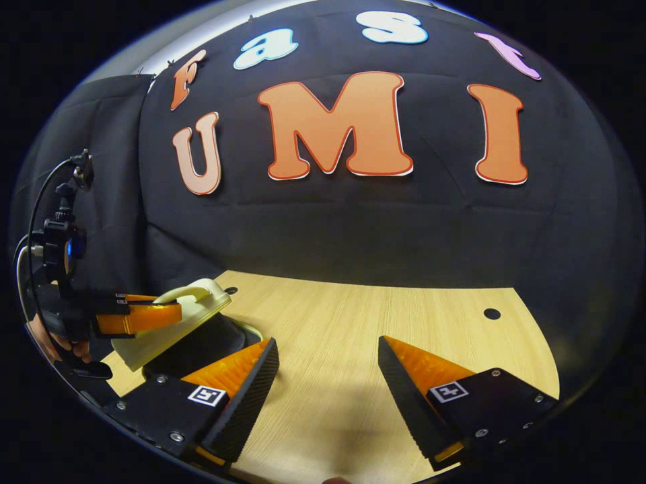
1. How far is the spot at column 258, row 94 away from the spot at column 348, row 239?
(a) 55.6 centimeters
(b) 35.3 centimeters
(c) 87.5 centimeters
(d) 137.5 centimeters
(a) 55.6 centimeters
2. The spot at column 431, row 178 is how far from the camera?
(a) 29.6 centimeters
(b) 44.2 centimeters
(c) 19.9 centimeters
(b) 44.2 centimeters
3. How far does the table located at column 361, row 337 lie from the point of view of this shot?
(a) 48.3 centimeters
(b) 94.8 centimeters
(a) 48.3 centimeters
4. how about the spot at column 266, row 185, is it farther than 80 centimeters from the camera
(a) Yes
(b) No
(b) No
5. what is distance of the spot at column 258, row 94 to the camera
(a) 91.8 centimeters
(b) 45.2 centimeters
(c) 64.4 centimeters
(b) 45.2 centimeters
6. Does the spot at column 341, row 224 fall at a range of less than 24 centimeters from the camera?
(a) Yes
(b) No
(b) No
